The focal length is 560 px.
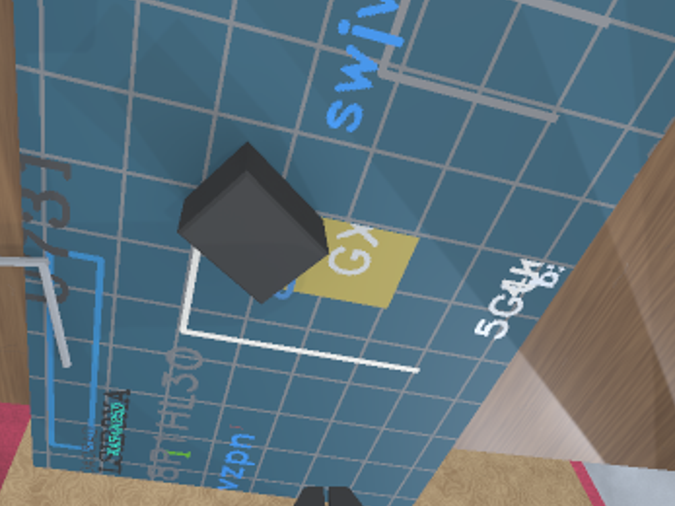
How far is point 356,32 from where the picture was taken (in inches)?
9.14

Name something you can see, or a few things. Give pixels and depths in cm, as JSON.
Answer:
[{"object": "block", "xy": [253, 224], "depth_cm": 23.3}, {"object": "hex key", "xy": [47, 294], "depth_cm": 27.2}]

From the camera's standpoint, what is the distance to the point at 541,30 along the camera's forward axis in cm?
24.1

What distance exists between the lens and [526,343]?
0.332m

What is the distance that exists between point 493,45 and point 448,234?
0.278 ft

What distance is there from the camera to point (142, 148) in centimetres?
24.4

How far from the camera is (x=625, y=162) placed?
0.907 ft

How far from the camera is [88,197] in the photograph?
0.829ft

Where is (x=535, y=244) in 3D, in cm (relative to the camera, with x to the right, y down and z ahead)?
(9.7, -0.3, 29.5)

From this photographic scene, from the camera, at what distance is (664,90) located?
0.855 feet

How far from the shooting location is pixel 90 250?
0.267 m

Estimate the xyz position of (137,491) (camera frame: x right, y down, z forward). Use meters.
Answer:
(-0.252, 0.299, 0.656)
